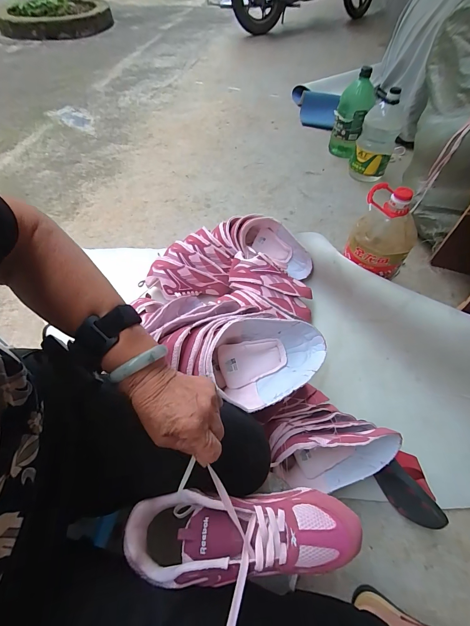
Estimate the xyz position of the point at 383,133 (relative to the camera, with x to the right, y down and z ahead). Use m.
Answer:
(0.611, -0.742, 1.216)

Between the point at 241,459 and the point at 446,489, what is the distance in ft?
1.88

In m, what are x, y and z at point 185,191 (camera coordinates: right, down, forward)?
(-0.215, -0.530, 1.285)

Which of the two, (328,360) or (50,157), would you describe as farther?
(50,157)

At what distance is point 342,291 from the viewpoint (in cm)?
84.9

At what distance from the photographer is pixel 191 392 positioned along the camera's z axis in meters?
0.30

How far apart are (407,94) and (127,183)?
1.44 metres

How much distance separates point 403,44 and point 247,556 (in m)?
2.23

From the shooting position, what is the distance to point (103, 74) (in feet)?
6.90

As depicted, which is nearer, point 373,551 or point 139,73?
point 373,551

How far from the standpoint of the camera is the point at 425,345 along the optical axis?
0.74 meters

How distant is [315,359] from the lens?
0.57 metres

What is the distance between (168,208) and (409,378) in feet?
3.48

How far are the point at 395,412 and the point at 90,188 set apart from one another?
56.58 inches

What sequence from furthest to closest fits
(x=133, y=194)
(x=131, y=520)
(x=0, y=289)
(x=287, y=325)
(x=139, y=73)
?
(x=139, y=73), (x=133, y=194), (x=0, y=289), (x=287, y=325), (x=131, y=520)

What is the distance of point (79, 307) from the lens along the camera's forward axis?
0.28 meters

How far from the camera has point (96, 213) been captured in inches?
47.67

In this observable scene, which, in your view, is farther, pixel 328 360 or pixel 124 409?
pixel 328 360

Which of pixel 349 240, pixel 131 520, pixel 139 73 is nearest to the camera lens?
pixel 131 520

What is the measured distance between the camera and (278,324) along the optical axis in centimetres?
55.4

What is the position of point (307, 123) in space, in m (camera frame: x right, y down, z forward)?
(0.412, -1.074, 1.668)

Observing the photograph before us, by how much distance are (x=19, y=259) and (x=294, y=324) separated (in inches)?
17.11

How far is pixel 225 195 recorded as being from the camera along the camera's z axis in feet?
4.16
